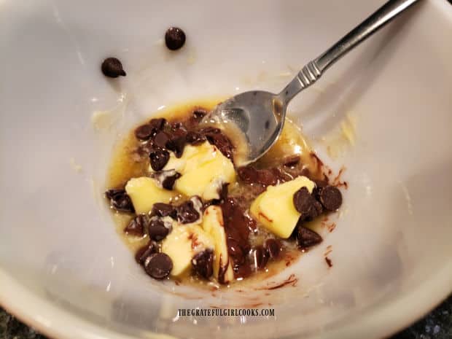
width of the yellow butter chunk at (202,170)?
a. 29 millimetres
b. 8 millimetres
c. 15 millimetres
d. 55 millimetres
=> a
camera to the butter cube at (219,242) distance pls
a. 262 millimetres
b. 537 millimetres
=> a
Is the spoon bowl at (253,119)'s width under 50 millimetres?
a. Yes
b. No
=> a
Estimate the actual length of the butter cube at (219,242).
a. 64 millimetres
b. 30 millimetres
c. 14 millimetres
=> b
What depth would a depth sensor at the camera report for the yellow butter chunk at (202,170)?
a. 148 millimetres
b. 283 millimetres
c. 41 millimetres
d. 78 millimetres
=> b
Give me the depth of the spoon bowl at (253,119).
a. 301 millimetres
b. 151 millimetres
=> a
